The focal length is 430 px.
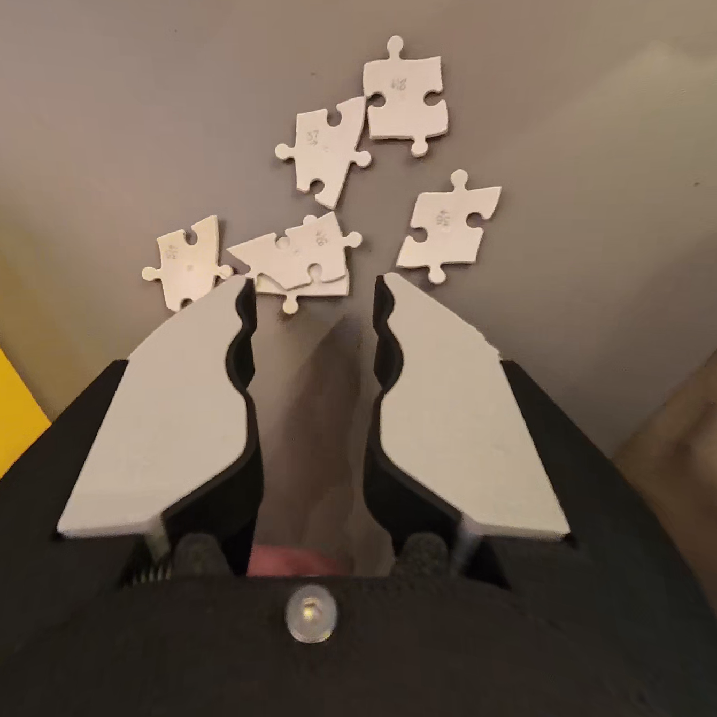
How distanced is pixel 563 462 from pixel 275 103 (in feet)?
0.49

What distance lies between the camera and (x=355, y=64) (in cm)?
14.7

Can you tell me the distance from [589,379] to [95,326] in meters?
0.18

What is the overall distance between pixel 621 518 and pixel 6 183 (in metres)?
0.22

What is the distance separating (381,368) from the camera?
10.7 cm

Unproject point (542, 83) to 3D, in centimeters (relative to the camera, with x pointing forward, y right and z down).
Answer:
(14.6, 6.2, -9.5)

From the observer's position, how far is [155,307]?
0.527 feet

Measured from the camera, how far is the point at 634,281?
153mm

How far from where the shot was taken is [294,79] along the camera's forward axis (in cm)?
14.8

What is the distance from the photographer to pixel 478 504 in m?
0.07

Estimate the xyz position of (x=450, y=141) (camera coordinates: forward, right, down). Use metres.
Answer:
(0.149, 0.032, -0.078)

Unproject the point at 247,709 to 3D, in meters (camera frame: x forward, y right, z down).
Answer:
(0.045, -0.011, 0.034)

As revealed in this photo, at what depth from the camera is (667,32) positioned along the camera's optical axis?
0.467ft

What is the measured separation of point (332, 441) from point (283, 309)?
0.05 meters

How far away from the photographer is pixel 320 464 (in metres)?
0.17

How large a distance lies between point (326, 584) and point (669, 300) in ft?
0.50

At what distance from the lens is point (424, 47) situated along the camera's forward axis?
14.5cm

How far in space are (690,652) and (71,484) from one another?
8.4 cm
